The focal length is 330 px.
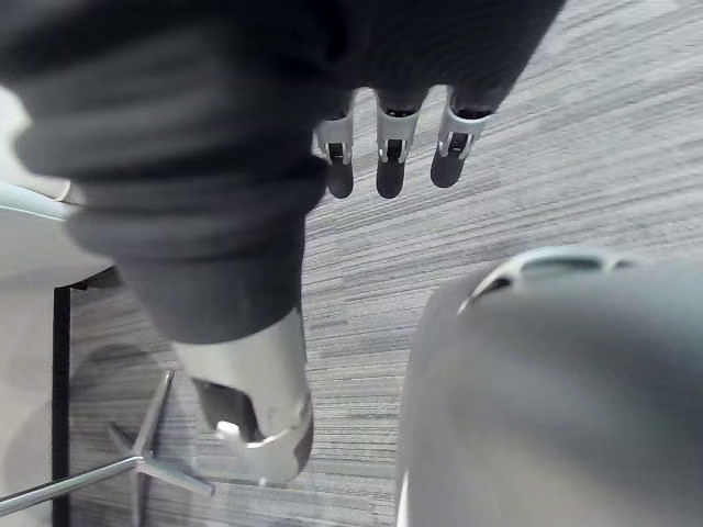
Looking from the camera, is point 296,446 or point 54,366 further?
point 54,366

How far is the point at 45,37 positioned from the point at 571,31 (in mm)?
756

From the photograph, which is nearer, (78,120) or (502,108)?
(78,120)

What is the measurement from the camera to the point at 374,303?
644 mm

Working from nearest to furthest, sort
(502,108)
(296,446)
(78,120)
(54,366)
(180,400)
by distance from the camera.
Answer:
1. (78,120)
2. (296,446)
3. (502,108)
4. (180,400)
5. (54,366)

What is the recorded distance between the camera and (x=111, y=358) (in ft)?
3.454

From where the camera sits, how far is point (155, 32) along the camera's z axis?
0.032m

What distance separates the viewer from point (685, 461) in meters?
0.143

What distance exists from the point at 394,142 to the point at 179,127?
0.328 feet

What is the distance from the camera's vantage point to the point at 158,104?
0.118ft

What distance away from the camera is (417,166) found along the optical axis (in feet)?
2.105

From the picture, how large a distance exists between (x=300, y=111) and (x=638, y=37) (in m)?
0.729

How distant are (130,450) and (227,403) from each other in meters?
1.087

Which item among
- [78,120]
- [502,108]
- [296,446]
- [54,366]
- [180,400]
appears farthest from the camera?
[54,366]

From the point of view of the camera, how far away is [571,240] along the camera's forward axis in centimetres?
50.0

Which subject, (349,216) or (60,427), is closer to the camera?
(349,216)

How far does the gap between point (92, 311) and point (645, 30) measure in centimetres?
156.7

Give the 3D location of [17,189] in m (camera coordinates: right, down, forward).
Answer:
(-0.588, -0.157, 0.593)

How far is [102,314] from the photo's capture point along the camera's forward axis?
3.672 feet

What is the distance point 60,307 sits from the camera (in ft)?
3.891

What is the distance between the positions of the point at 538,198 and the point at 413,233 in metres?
0.208

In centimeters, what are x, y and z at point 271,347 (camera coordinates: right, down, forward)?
(-1.3, 1.3, 6.1)

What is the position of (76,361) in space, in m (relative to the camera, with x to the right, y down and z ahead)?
(-0.929, 0.301, 1.158)
